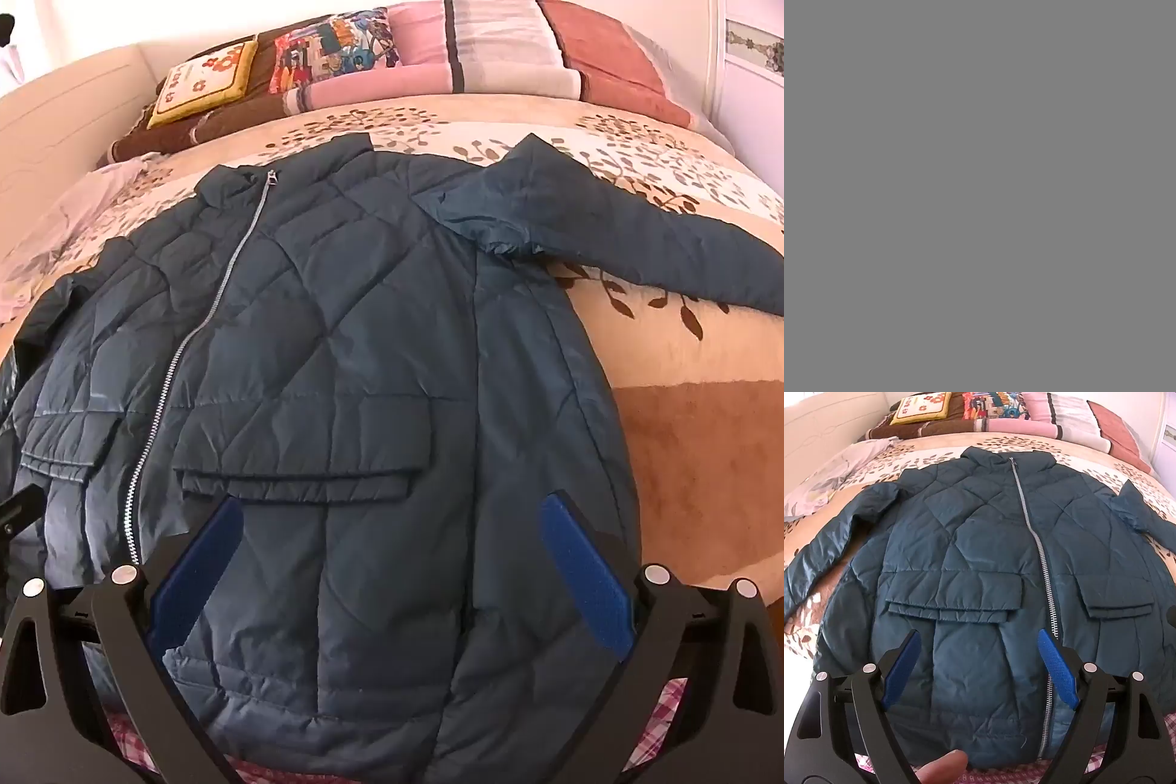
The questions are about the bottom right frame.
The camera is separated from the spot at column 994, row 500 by 30.0 centimeters.
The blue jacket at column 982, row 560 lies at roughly 21.1 centimeters from the camera.
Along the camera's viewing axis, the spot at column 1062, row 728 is 13.1 centimeters out.
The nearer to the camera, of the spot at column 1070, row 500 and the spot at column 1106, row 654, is the spot at column 1106, row 654.
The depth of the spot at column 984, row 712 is 14.5 centimeters.
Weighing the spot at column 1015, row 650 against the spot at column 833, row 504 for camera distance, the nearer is the spot at column 1015, row 650.
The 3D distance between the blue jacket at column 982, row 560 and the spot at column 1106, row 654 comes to 18.1 centimeters.
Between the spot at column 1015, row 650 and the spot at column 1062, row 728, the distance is 10.2 centimeters.
